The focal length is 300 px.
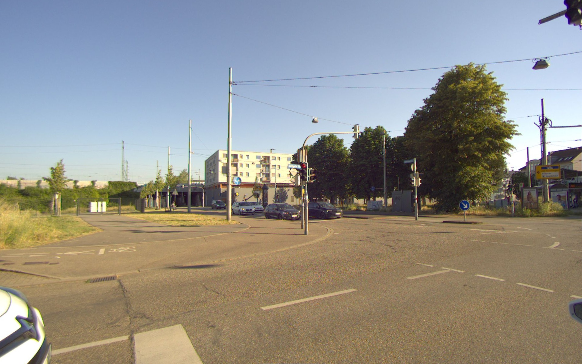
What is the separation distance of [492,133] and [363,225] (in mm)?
23147

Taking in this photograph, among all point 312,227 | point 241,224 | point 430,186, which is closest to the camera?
point 312,227

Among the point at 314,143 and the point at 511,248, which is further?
the point at 314,143

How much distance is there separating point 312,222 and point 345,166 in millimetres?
34197

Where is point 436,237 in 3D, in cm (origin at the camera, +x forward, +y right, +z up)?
(1059, 508, -183)

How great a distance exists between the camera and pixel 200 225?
51.5 feet

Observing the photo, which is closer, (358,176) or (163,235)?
(163,235)

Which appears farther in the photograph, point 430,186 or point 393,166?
point 393,166

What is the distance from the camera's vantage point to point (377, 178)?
50.4 m

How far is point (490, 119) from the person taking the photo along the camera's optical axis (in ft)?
97.1

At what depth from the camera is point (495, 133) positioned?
30.6 m

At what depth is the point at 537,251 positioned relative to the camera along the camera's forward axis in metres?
7.78

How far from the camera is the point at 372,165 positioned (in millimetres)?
48832

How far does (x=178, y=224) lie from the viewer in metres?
16.5

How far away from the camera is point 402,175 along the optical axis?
4940 centimetres

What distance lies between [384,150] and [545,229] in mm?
38221

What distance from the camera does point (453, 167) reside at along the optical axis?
3317cm

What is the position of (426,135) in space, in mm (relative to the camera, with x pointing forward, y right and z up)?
(31290, 13919, 4939)

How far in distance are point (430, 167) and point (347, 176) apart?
21.0 metres

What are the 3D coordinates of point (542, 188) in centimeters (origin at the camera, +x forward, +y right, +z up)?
(3444, 2878, -49)

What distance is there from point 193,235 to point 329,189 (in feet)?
151

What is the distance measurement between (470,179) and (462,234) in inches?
913

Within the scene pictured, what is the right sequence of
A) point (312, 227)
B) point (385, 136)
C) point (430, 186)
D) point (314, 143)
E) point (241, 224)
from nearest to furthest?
point (312, 227), point (241, 224), point (430, 186), point (385, 136), point (314, 143)
